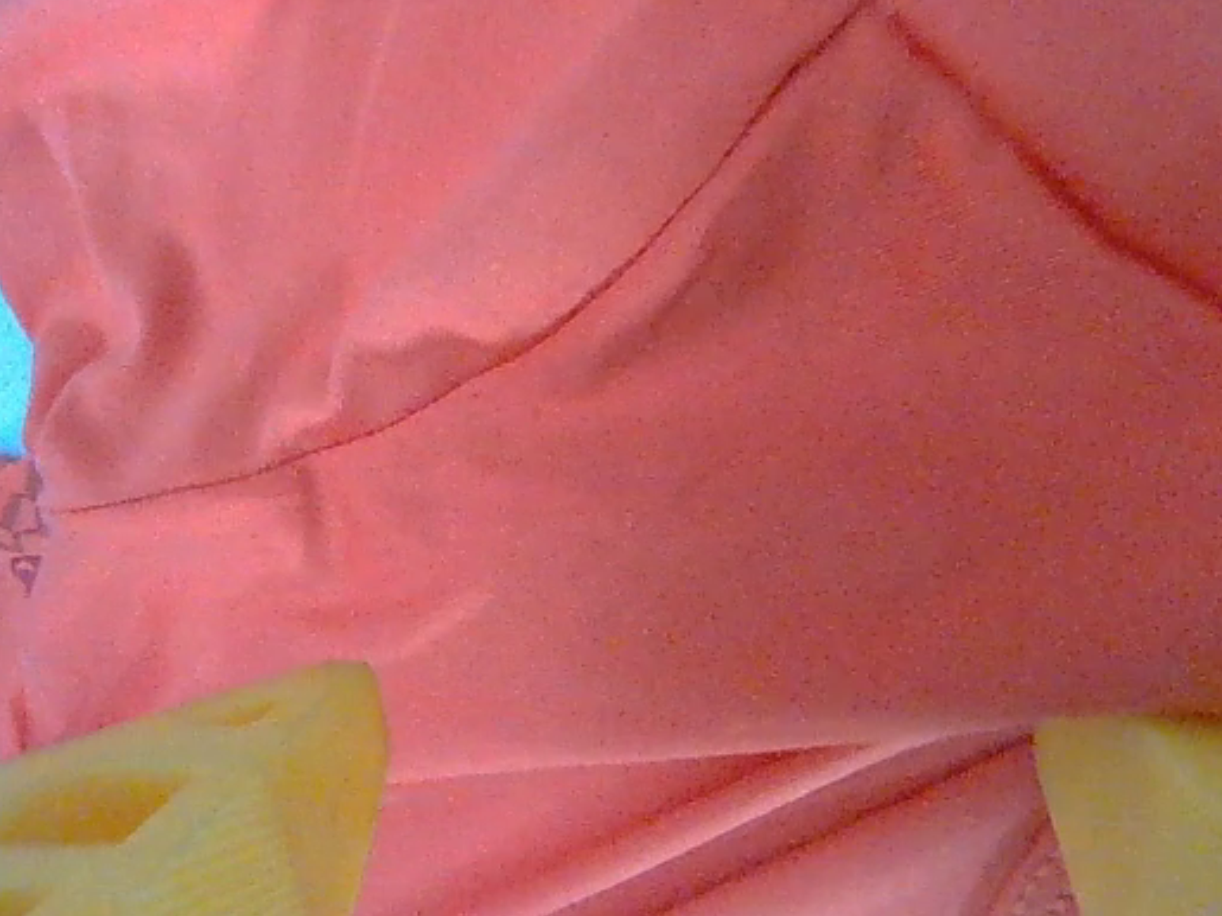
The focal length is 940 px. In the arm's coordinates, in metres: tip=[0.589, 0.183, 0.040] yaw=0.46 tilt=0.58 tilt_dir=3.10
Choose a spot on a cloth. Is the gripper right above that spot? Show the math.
Cloth: pixel (781, 290)
Spot straight below the gripper: (757, 657)
Gap right in the image ≈ -0.001 m
Gap up in the image ≈ 0.040 m
Image right, in the arm's axes = (cos(yaw), sin(yaw)) = (cos(0.46), sin(0.46)) = (0.896, 0.444)
Image up, in the arm's axes = (-sin(yaw), cos(yaw)) = (-0.444, 0.896)
Move = gap right · image right + gap up · image up = -0.001 · (0.896, 0.444) + 0.040 · (-0.444, 0.896) = (-0.019, 0.035) m
Target = tip + move = (0.589, 0.183) + (-0.019, 0.035) = (0.570, 0.218) m
Distance to move = √((-0.019)² + 0.035²) = 0.040 m
Lined up (within 0.02 m)? 0.040 ≥ 0.02, so no
